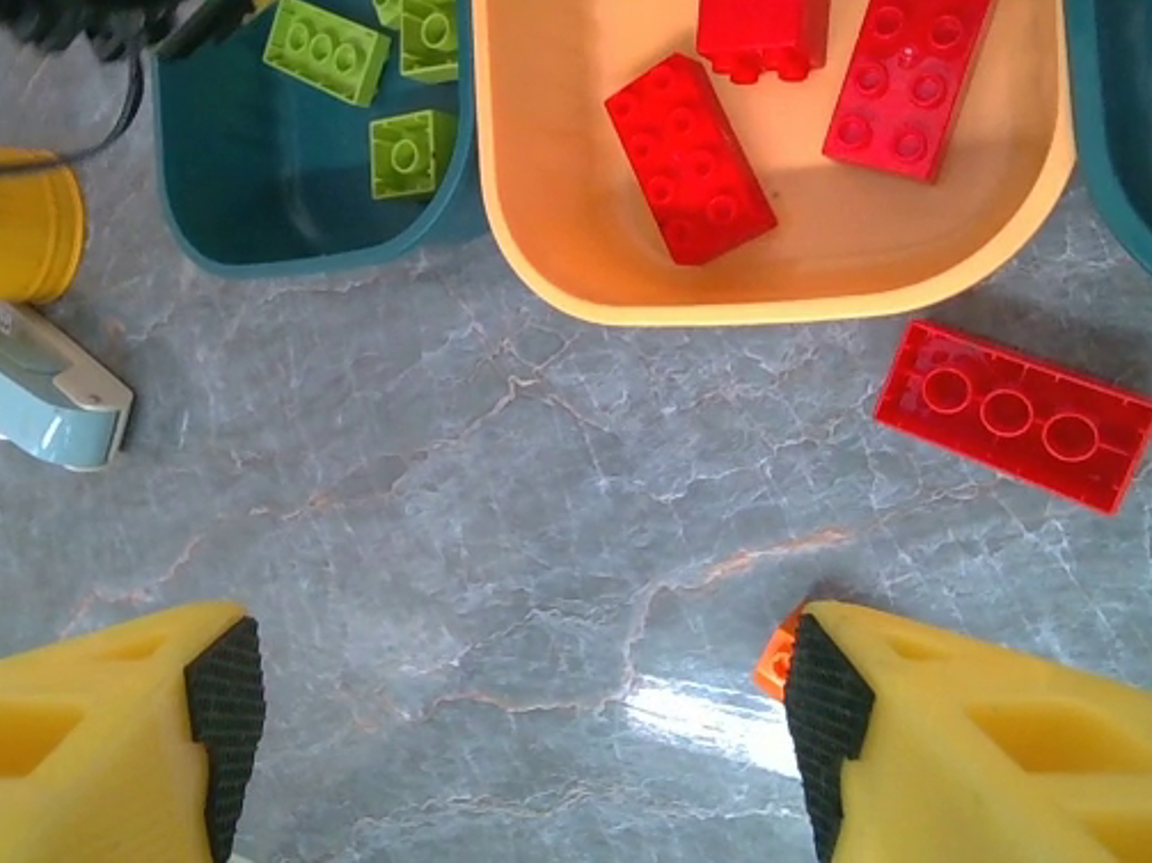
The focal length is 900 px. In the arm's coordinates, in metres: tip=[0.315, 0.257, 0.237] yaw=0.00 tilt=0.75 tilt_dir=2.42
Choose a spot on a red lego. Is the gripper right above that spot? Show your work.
Red lego: at (1018, 415)
Where the gripper would land: (914, 437)
Error right in the picture: about 0.026 m
Error up in the picture: about 0.008 m
Picture right, in the arm's axes = (cos(yaw), sin(yaw)) = (cos(0.00), sin(0.00)) = (1.000, 0.000)
Picture up, in the arm's axes = (-sin(yaw), cos(yaw)) = (0.000, 1.000)
Move = error right * picture right + error up * picture up = 0.026 * (1.000, 0.000) + 0.008 * (0.000, 1.000) = (0.026, 0.008) m
New position = tip + move = (0.315, 0.257) + (0.026, 0.008) = (0.341, 0.265) m
Length of the move = sqrt(0.026^2 + 0.008^2) = 0.027 m
Lined up (within 0.02 m)? 0.027 >= 0.02, so no
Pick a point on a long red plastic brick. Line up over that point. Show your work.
Long red plastic brick: at (930, 5)
Where the gripper would land: (914, 437)
Error right in the picture: about 0.006 m
Error up in the picture: about 0.122 m
Picture right, in the arm's axes = (cos(yaw), sin(yaw)) = (cos(0.00), sin(0.00)) = (1.000, 0.000)
Picture up, in the arm's axes = (-sin(yaw), cos(yaw)) = (0.000, 1.000)
Move = error right * picture right + error up * picture up = 0.006 * (1.000, 0.000) + 0.122 * (0.000, 1.000) = (0.006, 0.122) m
New position = tip + move = (0.315, 0.257) + (0.006, 0.122) = (0.321, 0.379) m
Length of the move = sqrt(0.006^2 + 0.122^2) = 0.122 m
Lined up to begin with (within 0.02 m)? 0.122 >= 0.02, so no
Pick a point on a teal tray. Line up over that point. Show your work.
Teal tray: at (264, 154)
Where the gripper would land: (914, 437)
Error right in the picture: about -0.280 m
Error up in the picture: about 0.110 m
Picture right, in the arm's axes = (cos(yaw), sin(yaw)) = (cos(0.00), sin(0.00)) = (1.000, 0.000)
Picture up, in the arm's axes = (-sin(yaw), cos(yaw)) = (0.000, 1.000)
Move = error right * picture right + error up * picture up = -0.280 * (1.000, 0.000) + 0.110 * (0.000, 1.000) = (-0.280, 0.110) m
New position = tip + move = (0.315, 0.257) + (-0.280, 0.110) = (0.035, 0.367) m
Length of the move = sqrt((-0.280)^2 + 0.110^2) = 0.301 m
Lined up to begin with (within 0.02 m)? 0.301 >= 0.02, so no
